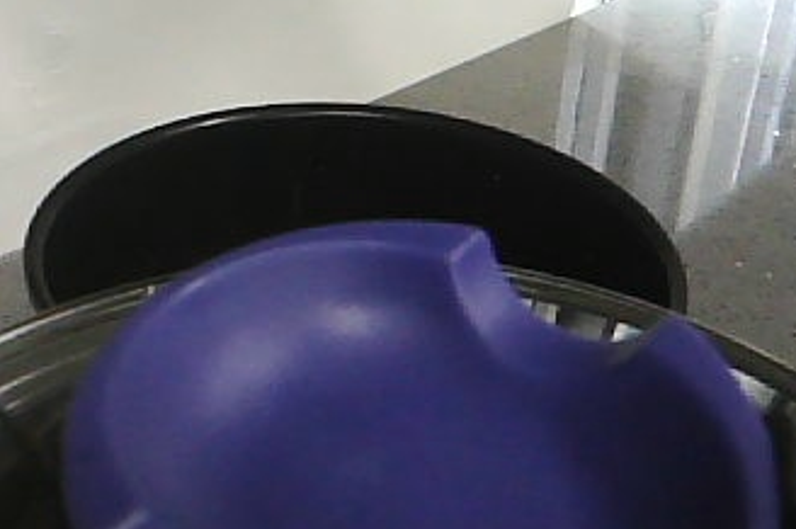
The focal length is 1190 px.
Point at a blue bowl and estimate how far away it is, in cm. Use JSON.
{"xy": [416, 518], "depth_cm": 10.9}
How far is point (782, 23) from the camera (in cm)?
95.8
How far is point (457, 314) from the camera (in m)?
0.123
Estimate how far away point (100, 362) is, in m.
0.110
